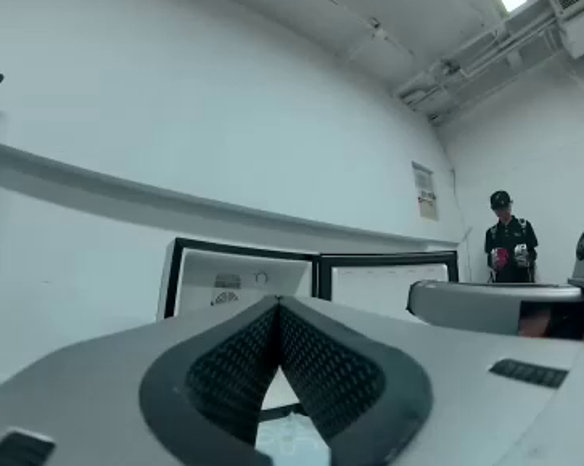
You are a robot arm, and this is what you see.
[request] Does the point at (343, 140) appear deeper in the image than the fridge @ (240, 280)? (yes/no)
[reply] yes
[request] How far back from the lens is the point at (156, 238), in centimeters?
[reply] approx. 102.6cm
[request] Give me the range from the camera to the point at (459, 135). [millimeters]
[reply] approx. 2385mm
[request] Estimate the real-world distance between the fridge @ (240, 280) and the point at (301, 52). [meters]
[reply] approx. 1.707m
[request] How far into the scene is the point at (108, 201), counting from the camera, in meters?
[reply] approx. 0.922m
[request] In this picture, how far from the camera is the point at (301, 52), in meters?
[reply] approx. 1.519m
